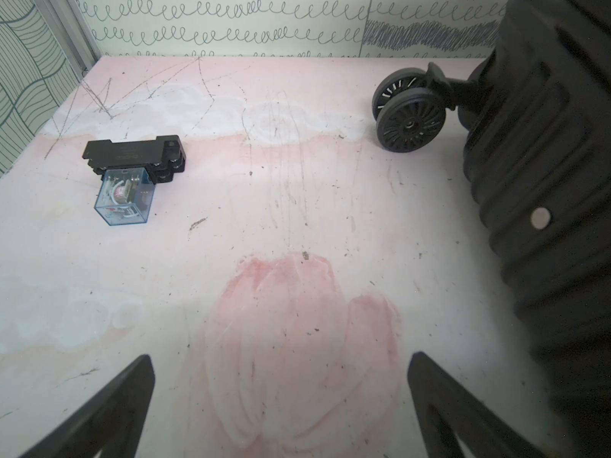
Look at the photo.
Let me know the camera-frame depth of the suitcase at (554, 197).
Around 129 millimeters
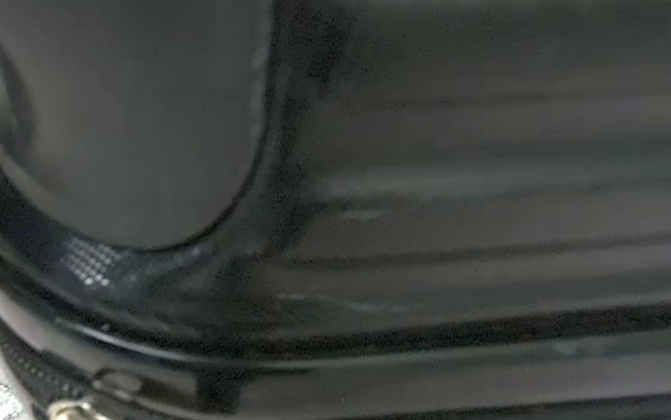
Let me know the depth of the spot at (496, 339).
Around 92 millimeters
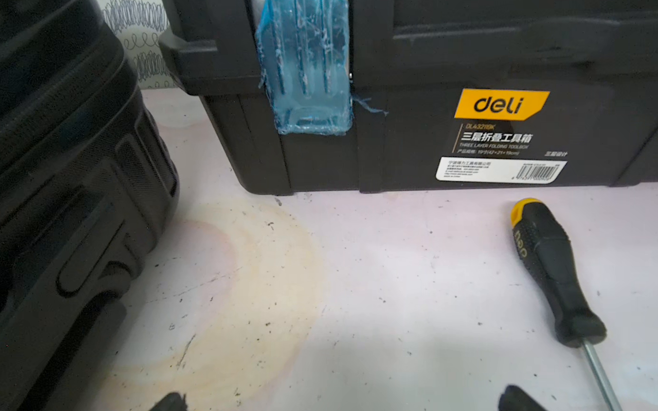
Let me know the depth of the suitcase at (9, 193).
Around 118 millimeters
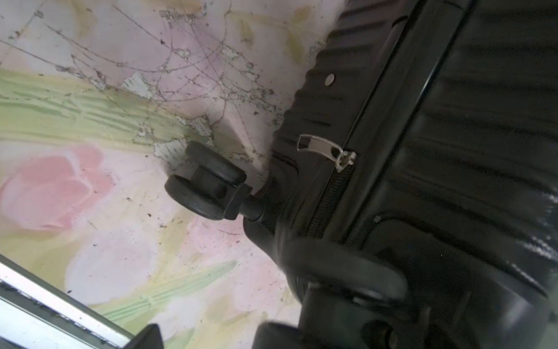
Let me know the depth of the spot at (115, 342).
Around 250 millimeters
